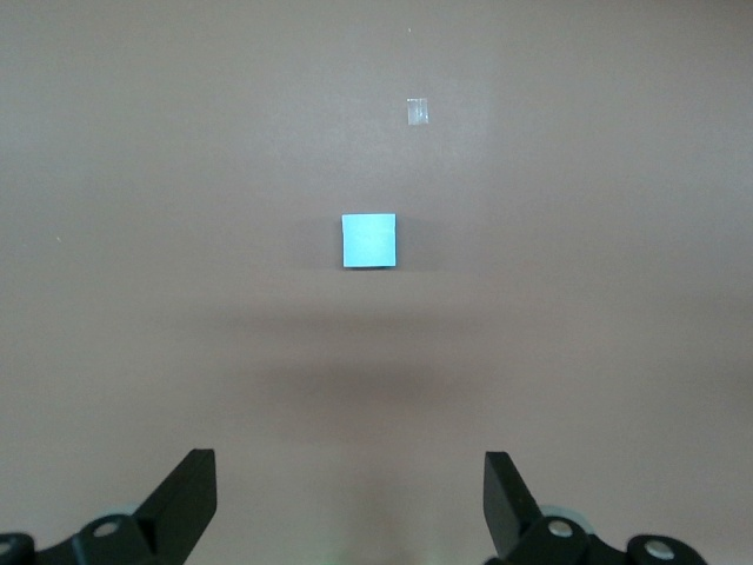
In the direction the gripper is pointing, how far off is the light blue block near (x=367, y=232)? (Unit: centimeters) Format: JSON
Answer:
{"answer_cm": 38.6}
